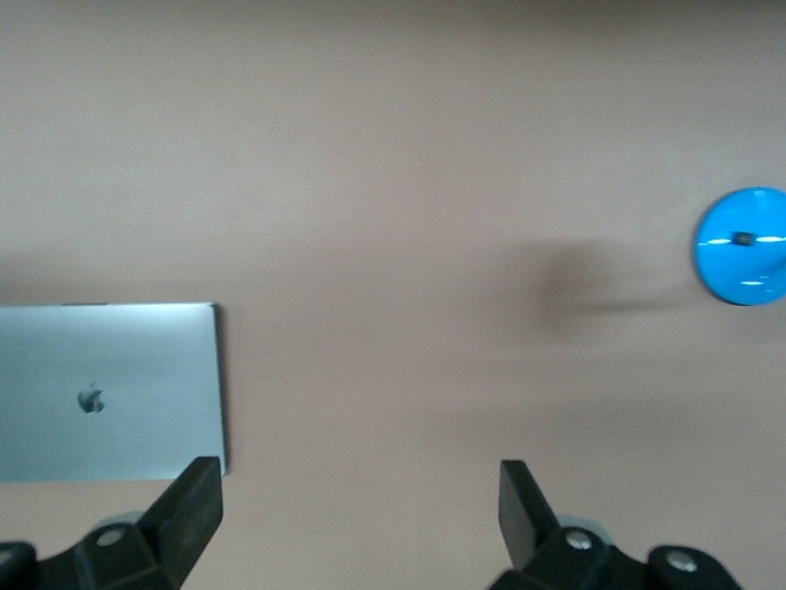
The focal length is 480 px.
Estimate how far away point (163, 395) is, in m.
0.55
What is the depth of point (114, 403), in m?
0.55
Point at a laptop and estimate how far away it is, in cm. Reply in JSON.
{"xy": [111, 387], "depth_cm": 55.1}
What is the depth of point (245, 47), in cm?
52.7
